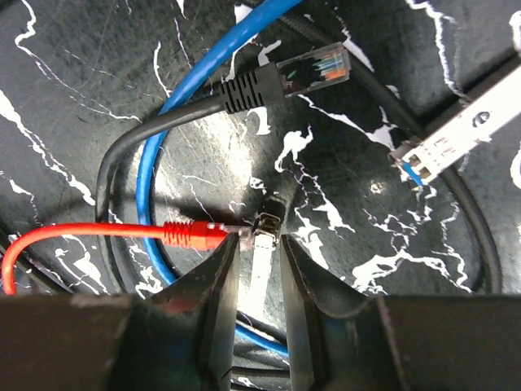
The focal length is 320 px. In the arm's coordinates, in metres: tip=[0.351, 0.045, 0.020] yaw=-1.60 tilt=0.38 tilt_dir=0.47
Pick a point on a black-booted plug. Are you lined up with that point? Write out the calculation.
Black-booted plug: at (280, 77)
Going straight down, the gripper lands at: (259, 240)
Error right in the image ~ 0.010 m
Error up in the image ~ 0.074 m
Image right, in the arm's axes = (cos(yaw), sin(yaw)) = (cos(-1.60), sin(-1.60)) = (-0.029, -1.000)
Image up, in the arm's axes = (-sin(yaw), cos(yaw)) = (1.000, -0.029)
Move = error right * image right + error up * image up = 0.010 * (-0.029, -1.000) + 0.074 * (1.000, -0.029) = (0.074, -0.012) m
New position = tip + move = (0.351, 0.045) + (0.074, -0.012) = (0.425, 0.033) m
Distance to move = sqrt(0.074**2 + (-0.012)**2) = 0.075 m
Lined up (within 0.02 m)? 0.075 >= 0.02, so no
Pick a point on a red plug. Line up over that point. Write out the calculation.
Red plug: at (211, 235)
Going straight down, the gripper lands at: (259, 240)
Error right in the image ~ -0.024 m
Error up in the image ~ 0.000 m
Image right, in the arm's axes = (cos(yaw), sin(yaw)) = (cos(-1.60), sin(-1.60)) = (-0.029, -1.000)
Image up, in the arm's axes = (-sin(yaw), cos(yaw)) = (1.000, -0.029)
Move = error right * image right + error up * image up = -0.024 * (-0.029, -1.000) + 0.000 * (1.000, -0.029) = (0.001, 0.024) m
New position = tip + move = (0.351, 0.045) + (0.001, 0.024) = (0.352, 0.069) m
Distance to move = sqrt(0.001**2 + 0.024**2) = 0.024 m
Already lined up (within 0.02 m)? 0.024 >= 0.02, so no
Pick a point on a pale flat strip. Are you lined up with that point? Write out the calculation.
Pale flat strip: at (263, 265)
Going straight down, the gripper lands at: (259, 240)
Error right in the image ~ 0.000 m
Error up in the image ~ -0.024 m
Image right, in the arm's axes = (cos(yaw), sin(yaw)) = (cos(-1.60), sin(-1.60)) = (-0.029, -1.000)
Image up, in the arm's axes = (-sin(yaw), cos(yaw)) = (1.000, -0.029)
Move = error right * image right + error up * image up = 0.000 * (-0.029, -1.000) + (-0.024) * (1.000, -0.029) = (-0.024, 0.001) m
New position = tip + move = (0.351, 0.045) + (-0.024, 0.001) = (0.327, 0.046) m
Distance to move = sqrt((-0.024)**2 + 0.001**2) = 0.024 m
Lined up (within 0.02 m)? 0.024 >= 0.02, so no
